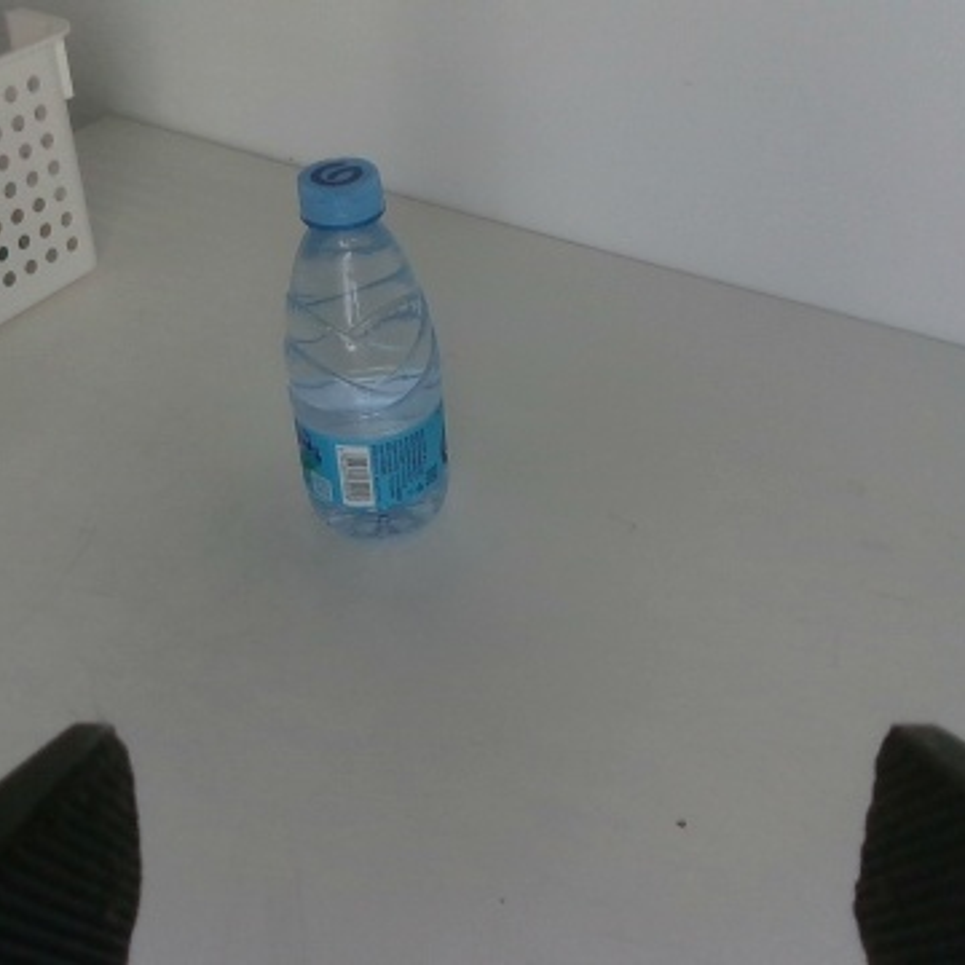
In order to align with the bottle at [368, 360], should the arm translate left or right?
Relative to the gripper, the bottle at [368, 360] is on the left.
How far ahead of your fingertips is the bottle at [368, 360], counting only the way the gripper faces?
Ignoring sideways offset, the bottle at [368, 360] is ahead of the fingertips along the gripper's axis by 37 centimeters.
